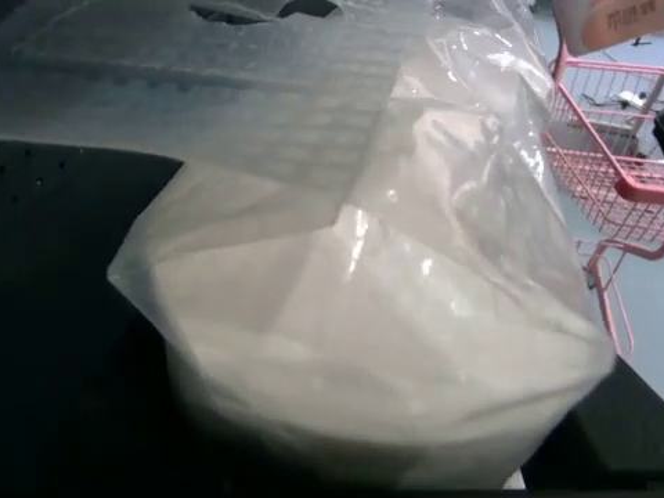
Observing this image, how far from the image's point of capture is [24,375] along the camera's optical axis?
0.789ft

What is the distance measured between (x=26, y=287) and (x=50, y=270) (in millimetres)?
18

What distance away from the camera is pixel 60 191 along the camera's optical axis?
0.342 metres

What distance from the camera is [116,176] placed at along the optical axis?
36.0cm

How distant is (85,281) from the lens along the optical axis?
293mm

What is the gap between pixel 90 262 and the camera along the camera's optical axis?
0.998 feet

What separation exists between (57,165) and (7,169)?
0.042 m

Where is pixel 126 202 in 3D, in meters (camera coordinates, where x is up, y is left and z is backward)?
(0.036, 0.160, -0.346)

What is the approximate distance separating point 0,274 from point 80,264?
4.8cm

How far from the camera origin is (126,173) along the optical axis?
36.2 cm

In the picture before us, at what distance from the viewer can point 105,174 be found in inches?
14.17

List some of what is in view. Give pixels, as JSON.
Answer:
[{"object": "pink wire cart", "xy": [634, 165]}]

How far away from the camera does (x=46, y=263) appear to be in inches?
11.63

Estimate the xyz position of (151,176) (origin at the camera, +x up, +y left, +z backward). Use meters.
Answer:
(0.058, 0.146, -0.360)
